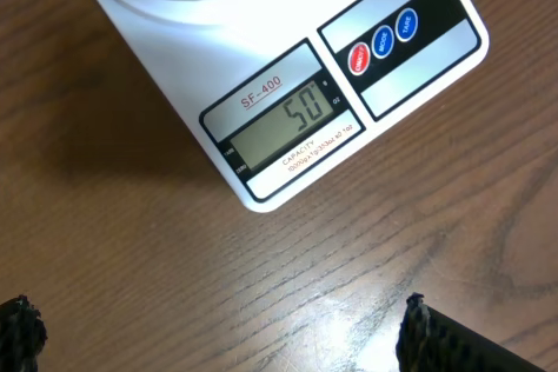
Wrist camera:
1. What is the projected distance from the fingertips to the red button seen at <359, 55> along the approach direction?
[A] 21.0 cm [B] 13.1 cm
B
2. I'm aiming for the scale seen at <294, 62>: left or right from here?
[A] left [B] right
B
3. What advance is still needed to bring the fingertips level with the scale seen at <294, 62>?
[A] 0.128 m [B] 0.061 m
A
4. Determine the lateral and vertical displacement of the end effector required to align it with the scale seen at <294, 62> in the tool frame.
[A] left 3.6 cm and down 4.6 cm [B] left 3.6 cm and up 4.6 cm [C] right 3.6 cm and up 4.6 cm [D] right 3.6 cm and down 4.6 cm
C
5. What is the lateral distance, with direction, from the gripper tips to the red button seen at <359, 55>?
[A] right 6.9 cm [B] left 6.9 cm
A
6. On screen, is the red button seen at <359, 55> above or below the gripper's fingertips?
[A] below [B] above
B
